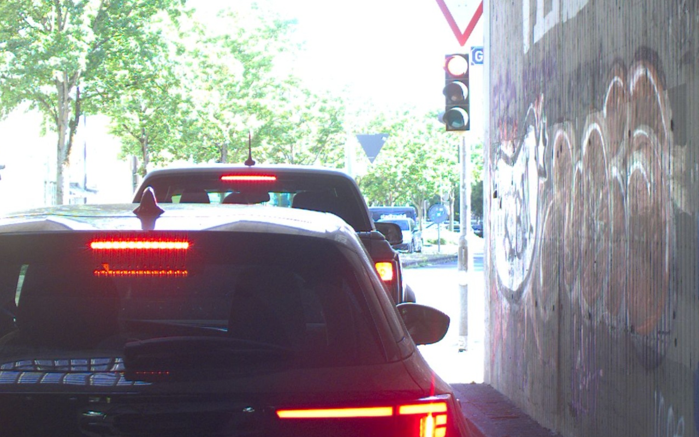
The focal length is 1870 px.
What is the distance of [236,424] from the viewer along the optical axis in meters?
4.22

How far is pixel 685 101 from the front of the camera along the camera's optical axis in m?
8.69

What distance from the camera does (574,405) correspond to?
11.9 metres

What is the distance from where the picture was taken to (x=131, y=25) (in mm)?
57050

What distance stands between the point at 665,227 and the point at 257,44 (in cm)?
6957

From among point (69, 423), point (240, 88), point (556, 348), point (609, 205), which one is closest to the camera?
point (69, 423)

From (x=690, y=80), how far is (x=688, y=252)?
0.79 meters

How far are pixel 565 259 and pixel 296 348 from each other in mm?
7848

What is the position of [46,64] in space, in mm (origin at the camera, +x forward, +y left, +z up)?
(53922, 8760, 4404)

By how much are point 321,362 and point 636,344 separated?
5.64 metres

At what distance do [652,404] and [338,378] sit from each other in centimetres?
528

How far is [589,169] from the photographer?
1139 cm

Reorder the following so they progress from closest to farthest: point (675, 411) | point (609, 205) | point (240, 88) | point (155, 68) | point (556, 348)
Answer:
point (675, 411) → point (609, 205) → point (556, 348) → point (155, 68) → point (240, 88)

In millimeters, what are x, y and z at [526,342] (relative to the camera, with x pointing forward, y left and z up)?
(14294, -1349, -938)

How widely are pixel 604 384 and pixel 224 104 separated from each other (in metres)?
56.8

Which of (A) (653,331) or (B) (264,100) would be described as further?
(B) (264,100)

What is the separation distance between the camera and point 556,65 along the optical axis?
12686mm

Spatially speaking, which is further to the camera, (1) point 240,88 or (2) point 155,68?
(1) point 240,88

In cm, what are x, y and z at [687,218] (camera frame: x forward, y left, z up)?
(863, -155, 0)

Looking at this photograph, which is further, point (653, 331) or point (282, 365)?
point (653, 331)

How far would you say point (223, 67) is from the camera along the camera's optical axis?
6973cm

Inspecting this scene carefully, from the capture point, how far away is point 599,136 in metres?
11.1

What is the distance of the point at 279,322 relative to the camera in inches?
180
